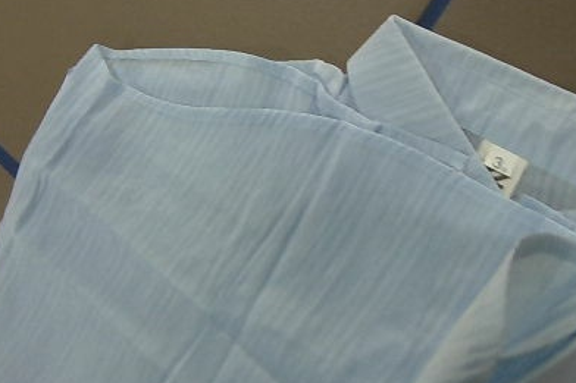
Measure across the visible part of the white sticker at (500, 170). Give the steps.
Actual size ≈ 2.1 cm
Opposite edges: (482, 160), (519, 180)
Size in the image = √((519 − 482)² + (180 − 160)²) = 42 px
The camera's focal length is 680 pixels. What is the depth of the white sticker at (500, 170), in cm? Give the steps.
Distance from the camera = focal length × actual size ÷ size in the image = 680 × 2.1 ÷ 42 = 34.0 cm
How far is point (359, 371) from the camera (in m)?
0.359
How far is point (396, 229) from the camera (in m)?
0.363
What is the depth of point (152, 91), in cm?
42.7
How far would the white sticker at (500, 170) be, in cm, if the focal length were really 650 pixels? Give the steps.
Distance from the camera = focal length × actual size ÷ size in the image = 650 × 2.1 ÷ 42 = 32.5 cm
